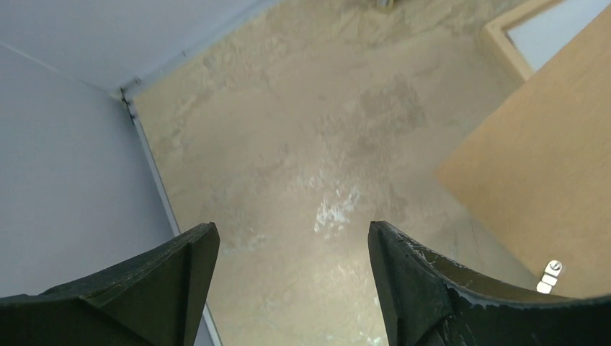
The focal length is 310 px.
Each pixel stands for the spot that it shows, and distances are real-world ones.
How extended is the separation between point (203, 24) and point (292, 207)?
339mm

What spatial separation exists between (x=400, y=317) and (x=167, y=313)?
0.253ft

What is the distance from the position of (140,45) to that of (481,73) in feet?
1.67

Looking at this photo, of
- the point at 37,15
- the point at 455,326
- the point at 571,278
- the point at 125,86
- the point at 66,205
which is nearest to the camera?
the point at 455,326

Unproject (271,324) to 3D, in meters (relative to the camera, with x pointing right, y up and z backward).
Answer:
(-0.050, -0.196, -0.408)

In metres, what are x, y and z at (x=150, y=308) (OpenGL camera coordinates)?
(-0.044, -0.037, -0.085)

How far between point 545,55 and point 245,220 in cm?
44.7

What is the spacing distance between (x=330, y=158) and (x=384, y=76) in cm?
13.6

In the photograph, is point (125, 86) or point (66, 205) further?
point (125, 86)

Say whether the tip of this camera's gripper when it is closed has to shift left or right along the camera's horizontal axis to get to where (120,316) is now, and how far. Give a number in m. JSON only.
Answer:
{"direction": "left", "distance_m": 0.036}

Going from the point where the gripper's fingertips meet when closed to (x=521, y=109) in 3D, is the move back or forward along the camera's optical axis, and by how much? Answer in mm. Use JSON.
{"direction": "forward", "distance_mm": 56}

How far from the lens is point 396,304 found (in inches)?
4.41

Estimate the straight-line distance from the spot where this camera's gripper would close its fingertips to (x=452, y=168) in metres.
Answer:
0.15

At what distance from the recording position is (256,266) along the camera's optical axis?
42.6 cm

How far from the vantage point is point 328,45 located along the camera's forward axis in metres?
0.46

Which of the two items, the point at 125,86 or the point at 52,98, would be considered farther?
the point at 125,86

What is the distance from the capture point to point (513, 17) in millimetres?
391

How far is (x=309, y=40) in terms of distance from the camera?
0.47m

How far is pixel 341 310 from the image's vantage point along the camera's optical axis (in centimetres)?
39.0

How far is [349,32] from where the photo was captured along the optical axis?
17.83 inches

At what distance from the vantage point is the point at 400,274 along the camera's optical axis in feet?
0.35

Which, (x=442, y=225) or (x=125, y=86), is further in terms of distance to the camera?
(x=125, y=86)

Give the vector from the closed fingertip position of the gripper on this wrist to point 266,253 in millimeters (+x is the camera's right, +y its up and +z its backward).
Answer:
(-53, -81, -278)

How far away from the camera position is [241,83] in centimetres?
48.1

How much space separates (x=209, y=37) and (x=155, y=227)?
1.045ft

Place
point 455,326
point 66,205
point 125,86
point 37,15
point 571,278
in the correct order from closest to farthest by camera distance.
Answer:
point 455,326
point 571,278
point 66,205
point 37,15
point 125,86

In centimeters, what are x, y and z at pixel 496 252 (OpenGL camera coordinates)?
(22.0, -9.0, -36.1)
